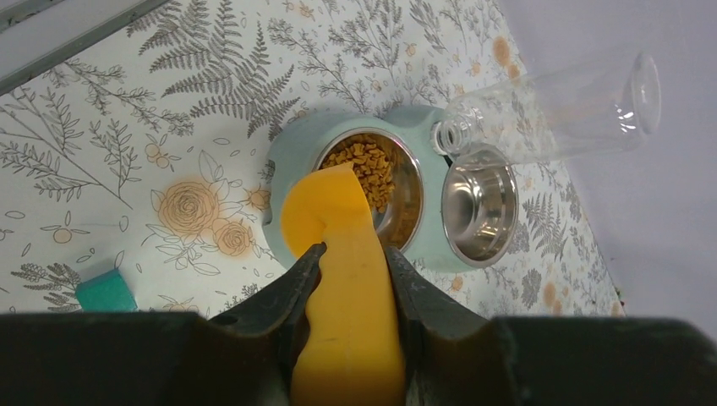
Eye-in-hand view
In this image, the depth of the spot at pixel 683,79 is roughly 448 mm.
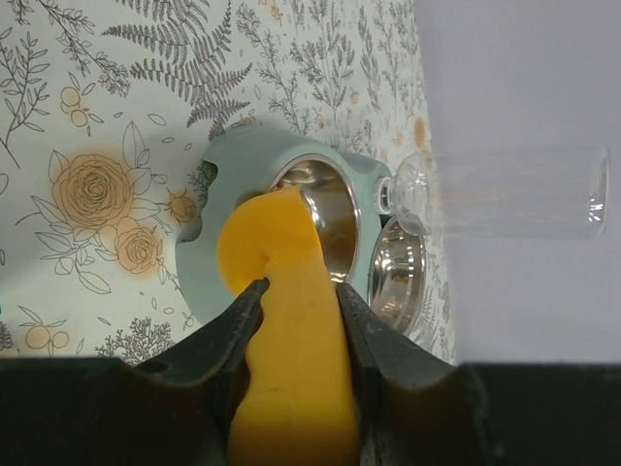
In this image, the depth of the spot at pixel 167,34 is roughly 249 mm.
